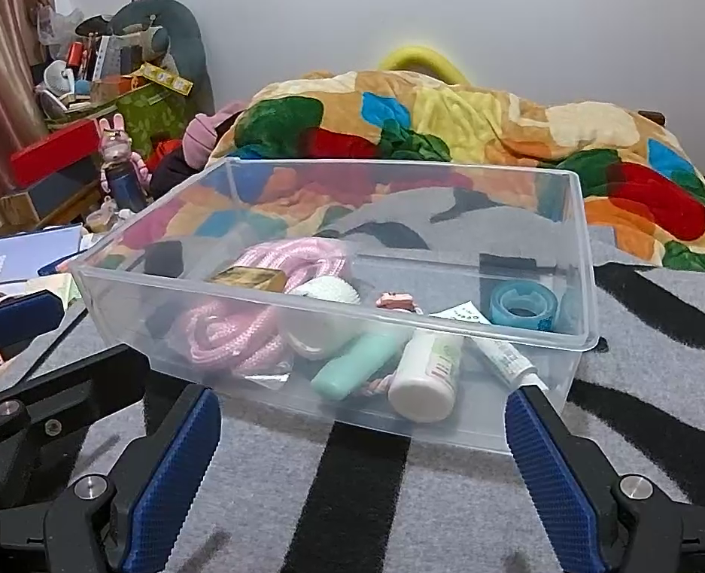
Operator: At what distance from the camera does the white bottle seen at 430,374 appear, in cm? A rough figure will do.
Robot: 17 cm.
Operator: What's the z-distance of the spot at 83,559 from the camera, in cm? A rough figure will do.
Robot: 6 cm.
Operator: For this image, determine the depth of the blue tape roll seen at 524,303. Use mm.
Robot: 248 mm.
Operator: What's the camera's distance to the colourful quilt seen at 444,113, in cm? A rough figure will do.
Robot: 81 cm.
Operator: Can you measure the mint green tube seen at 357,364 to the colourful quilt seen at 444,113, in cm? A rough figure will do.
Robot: 74 cm.
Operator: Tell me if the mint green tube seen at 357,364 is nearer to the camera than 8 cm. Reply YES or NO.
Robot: NO.
